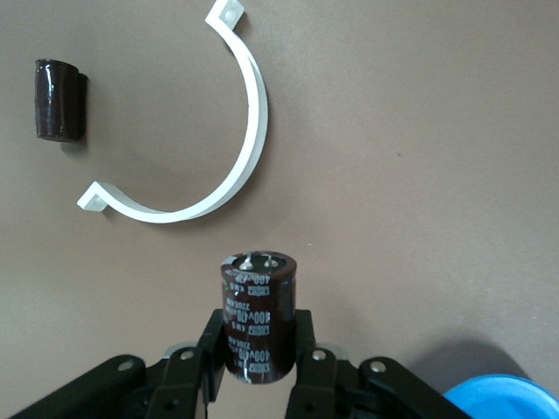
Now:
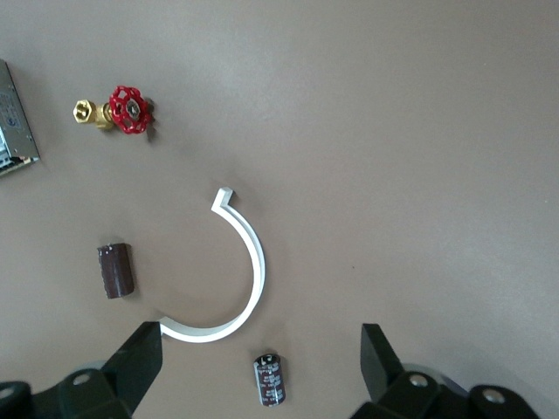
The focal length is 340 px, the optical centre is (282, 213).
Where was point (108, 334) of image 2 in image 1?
[36, 198]
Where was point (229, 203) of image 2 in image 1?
[234, 29]
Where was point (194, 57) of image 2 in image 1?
out of view
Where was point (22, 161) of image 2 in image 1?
out of view
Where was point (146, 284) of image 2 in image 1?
[97, 135]
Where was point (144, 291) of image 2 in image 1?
[92, 145]
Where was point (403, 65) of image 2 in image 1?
out of view
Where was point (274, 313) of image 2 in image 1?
[264, 206]
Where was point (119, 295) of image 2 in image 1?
[51, 134]
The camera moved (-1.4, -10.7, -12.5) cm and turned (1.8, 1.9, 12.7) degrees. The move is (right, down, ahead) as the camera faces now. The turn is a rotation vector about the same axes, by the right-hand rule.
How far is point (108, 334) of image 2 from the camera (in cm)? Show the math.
Same point in image 1: (36, 198)
Lens distortion: small
With the camera's turn undone = (36, 198) rotated by (-1.8, -1.9, -12.7) degrees = (22, 266)
Parallax in x = 22 - 108 = -86 px
Pixels from centre = 22 - 282 = -260 px
Depth = (focal length * move right - pixels from centre * move ahead) / parallax = (340 * (-1.4) - (-260) * (-12.5)) / (-86) = (-476 - 3250) / (-86) = -3726 / (-86) = 43.3 cm
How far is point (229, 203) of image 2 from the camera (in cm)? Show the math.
Same point in image 1: (234, 29)
Lens distortion: small
With the camera's turn undone = (234, 29) rotated by (-1.8, -1.9, -12.7) degrees = (186, 57)
Parallax in y = 57 - 203 = -146 px
Pixels from centre = 57 - 213 = -156 px
Depth = (focal length * move down - pixels from centre * move ahead) / parallax = (340 * (-10.7) - (-156) * (-12.5)) / (-146) = (-3638 - 1950) / (-146) = -5588 / (-146) = 38.3 cm
